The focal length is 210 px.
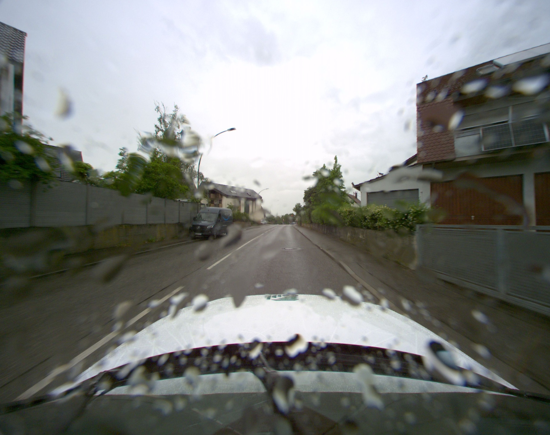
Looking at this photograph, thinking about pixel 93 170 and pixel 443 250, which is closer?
pixel 443 250

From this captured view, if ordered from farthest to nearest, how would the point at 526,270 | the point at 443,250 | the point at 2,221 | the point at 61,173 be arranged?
1. the point at 61,173
2. the point at 2,221
3. the point at 443,250
4. the point at 526,270

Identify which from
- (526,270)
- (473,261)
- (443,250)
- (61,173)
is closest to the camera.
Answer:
(526,270)

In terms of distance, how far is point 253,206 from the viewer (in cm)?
6385

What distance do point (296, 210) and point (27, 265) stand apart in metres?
40.4

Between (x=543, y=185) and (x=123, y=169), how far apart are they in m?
22.3

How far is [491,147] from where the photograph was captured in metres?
8.49

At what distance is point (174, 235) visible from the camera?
1563 centimetres

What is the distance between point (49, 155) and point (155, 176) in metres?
6.23

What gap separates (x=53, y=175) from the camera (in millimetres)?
7069

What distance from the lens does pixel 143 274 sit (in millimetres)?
5831

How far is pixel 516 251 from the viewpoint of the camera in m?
3.29

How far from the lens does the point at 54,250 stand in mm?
7623

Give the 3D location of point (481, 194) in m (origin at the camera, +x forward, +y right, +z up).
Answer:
(10.01, 9.87, 1.05)

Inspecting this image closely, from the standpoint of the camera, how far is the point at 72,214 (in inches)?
332

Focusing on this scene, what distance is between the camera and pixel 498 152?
8.63 meters

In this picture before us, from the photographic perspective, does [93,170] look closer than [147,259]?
No

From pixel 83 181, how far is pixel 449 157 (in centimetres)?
1641

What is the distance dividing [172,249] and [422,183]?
1399 centimetres

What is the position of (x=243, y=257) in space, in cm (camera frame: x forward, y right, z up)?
(802, -139, -159)

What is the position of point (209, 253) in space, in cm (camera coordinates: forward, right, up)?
(931, -314, -166)

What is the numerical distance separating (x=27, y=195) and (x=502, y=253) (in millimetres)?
12842

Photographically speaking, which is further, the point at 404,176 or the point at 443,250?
the point at 404,176
